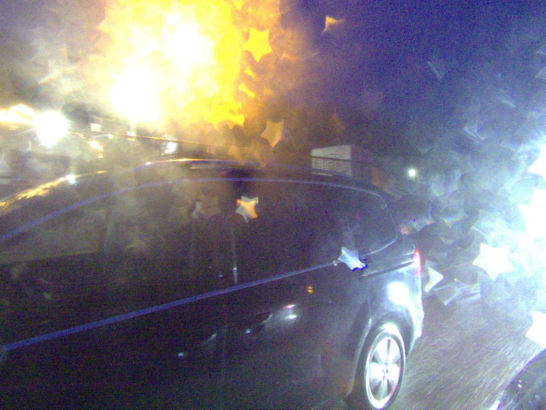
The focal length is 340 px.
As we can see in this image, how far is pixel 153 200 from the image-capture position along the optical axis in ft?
4.81

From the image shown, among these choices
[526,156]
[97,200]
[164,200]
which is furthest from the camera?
[526,156]

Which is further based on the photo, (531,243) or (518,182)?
(518,182)

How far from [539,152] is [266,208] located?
34396 millimetres

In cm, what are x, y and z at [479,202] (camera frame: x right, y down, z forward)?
(3663, -47, 6189)

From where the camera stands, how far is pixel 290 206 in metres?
1.96

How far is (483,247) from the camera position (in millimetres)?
10776

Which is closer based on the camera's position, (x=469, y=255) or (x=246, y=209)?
(x=246, y=209)

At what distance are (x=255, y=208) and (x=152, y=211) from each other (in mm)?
546

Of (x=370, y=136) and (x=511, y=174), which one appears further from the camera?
(x=370, y=136)

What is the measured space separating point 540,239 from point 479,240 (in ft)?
13.2

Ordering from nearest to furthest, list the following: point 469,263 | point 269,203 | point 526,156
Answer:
point 269,203 → point 469,263 → point 526,156

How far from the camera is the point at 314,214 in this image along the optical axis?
2466 mm

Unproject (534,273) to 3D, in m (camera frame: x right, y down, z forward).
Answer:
(5.58, 1.41, 7.50)

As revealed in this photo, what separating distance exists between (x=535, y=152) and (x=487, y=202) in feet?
129

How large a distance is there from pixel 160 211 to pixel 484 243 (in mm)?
12806

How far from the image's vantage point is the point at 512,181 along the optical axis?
29196mm

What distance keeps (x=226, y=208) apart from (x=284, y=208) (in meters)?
0.42

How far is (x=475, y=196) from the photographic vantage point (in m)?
65.6

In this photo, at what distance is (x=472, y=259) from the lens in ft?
30.8

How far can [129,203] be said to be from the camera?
140 cm

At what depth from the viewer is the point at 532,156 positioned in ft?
93.5

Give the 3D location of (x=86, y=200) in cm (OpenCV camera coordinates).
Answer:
(-73, -2, 130)
